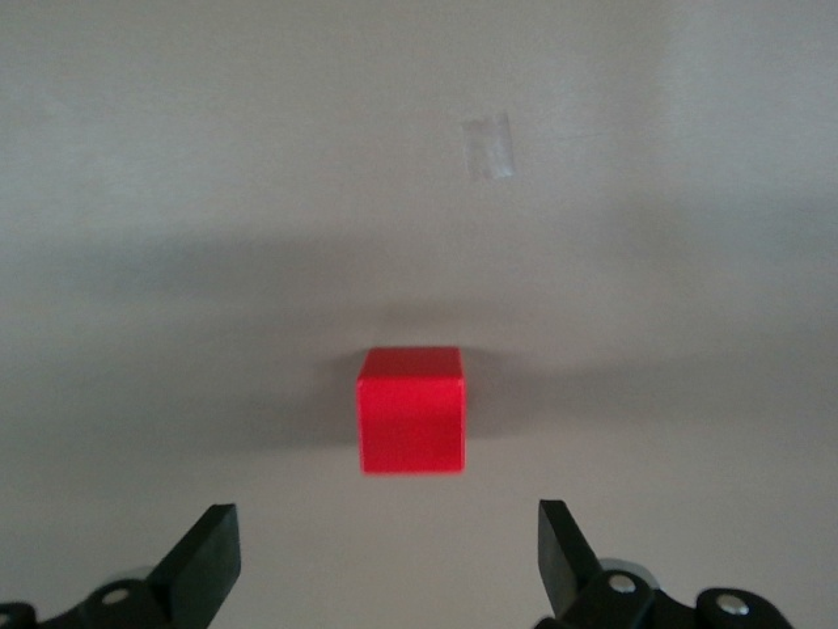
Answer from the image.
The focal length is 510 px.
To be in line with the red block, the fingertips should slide 0.5 centimeters to the right.
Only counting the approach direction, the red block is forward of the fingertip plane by 7.2 centimeters.
